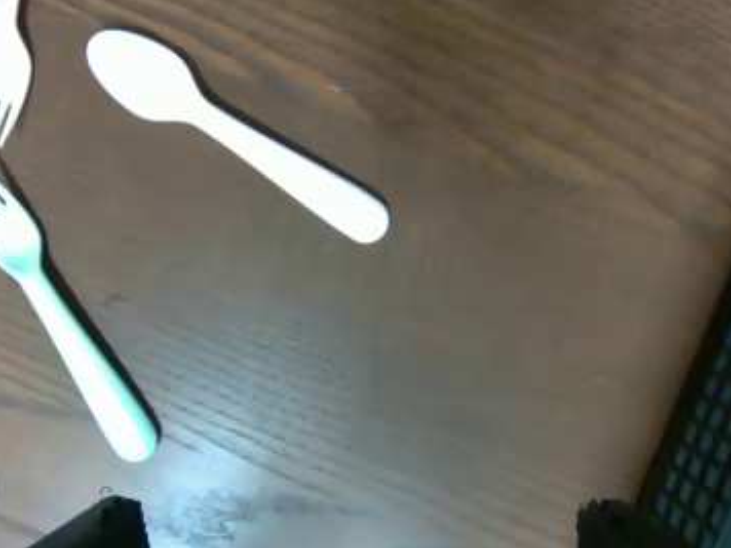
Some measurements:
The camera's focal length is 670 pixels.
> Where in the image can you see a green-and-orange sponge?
Green-and-orange sponge not visible.
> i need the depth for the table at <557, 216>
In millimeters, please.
About 330 mm.
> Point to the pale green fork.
<56, 329>
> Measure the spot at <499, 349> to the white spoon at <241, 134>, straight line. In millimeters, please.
About 164 mm.
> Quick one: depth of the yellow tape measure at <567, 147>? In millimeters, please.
Yellow tape measure not found.
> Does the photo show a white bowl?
No.
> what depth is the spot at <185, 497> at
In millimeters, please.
About 327 mm.
